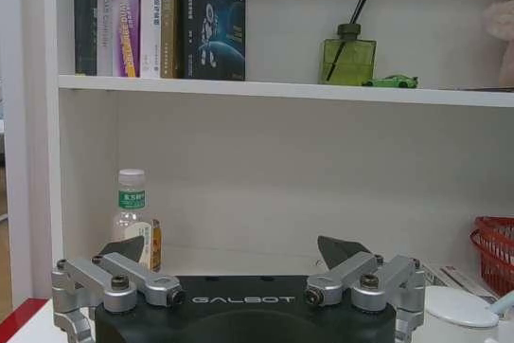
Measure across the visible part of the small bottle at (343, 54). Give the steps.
Real size: about 9.1 cm
Edges: (322, 52), (374, 57)
Size in the image = sqrt((374 - 322)^2 + (57 - 52)^2) = 52 px
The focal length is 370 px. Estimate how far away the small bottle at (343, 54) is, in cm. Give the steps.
Distance = focal length * real size / size in the image = 370 * 9.1 / 52 = 64.8 cm
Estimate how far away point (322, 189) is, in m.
0.75
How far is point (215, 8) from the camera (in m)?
0.60
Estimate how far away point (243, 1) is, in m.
0.69
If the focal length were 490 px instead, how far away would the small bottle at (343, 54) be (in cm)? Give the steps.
Distance = focal length * real size / size in the image = 490 * 9.1 / 52 = 85.8 cm
